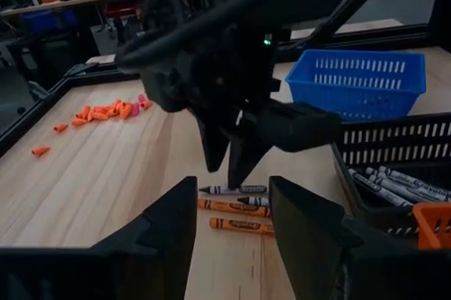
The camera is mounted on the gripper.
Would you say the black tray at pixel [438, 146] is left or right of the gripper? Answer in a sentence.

With the gripper as reference, the black tray at pixel [438, 146] sits to the right.

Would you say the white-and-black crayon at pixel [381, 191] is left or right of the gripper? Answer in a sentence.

With the gripper as reference, the white-and-black crayon at pixel [381, 191] sits to the right.

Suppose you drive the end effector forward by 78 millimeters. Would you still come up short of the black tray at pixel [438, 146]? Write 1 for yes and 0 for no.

1

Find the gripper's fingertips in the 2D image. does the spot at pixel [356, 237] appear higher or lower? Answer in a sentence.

In the 2D image, the spot at pixel [356, 237] appears lower than the gripper's fingertips.

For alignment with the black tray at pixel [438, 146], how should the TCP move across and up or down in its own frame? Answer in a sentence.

To line the gripper up with the black tray at pixel [438, 146] in its own frame, it should move 214 millimeters to the right and 48 millimeters down.

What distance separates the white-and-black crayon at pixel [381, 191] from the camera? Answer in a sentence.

The camera is separated from the white-and-black crayon at pixel [381, 191] by 263 millimeters.

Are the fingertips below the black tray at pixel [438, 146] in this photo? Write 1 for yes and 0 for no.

1.

